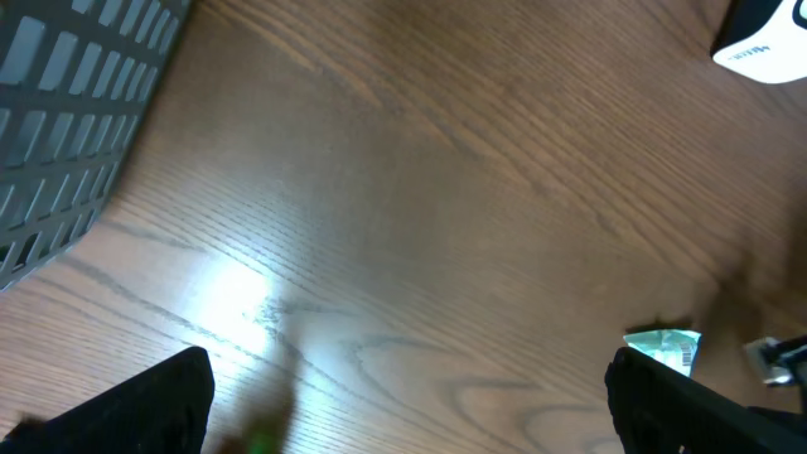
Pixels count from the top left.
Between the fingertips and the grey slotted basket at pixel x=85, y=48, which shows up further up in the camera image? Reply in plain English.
The grey slotted basket at pixel x=85, y=48 is further up in the camera image.
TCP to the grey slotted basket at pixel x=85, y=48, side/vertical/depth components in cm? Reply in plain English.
15.1cm to the left, 6.4cm up and 13.8cm forward in the gripper frame.
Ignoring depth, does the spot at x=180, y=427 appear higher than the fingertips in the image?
No.
